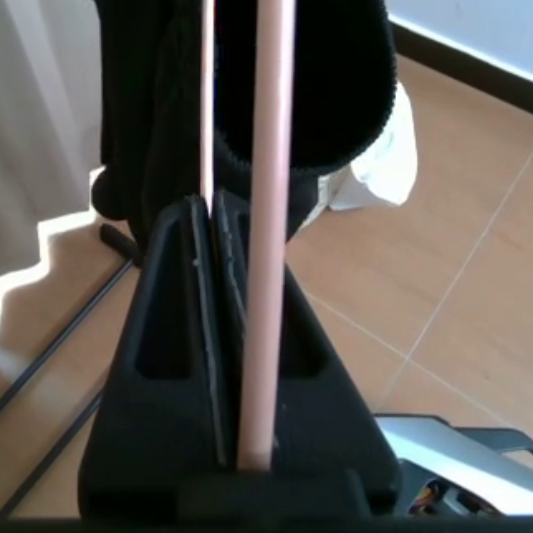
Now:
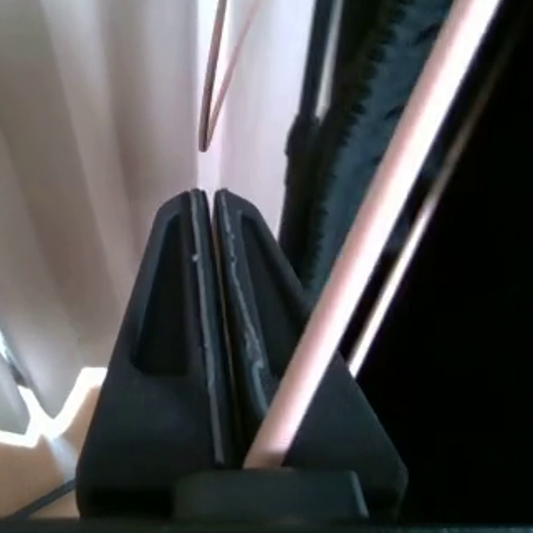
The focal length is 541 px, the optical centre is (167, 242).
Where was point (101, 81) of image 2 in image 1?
out of view
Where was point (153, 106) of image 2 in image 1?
out of view
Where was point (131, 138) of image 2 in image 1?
out of view
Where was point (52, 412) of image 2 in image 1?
out of view
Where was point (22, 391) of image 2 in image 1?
out of view
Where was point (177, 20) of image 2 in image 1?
out of view
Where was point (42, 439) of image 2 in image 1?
out of view
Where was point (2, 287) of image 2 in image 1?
out of view
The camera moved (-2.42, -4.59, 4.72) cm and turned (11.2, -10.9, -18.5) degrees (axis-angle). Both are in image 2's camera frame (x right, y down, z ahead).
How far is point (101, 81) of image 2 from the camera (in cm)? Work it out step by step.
Same point in image 1: out of view, so can't triangulate
Estimated depth ≈ 74.1 cm
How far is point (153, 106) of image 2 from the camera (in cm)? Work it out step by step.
Same point in image 1: out of view, so can't triangulate
Estimated depth ≈ 80.9 cm
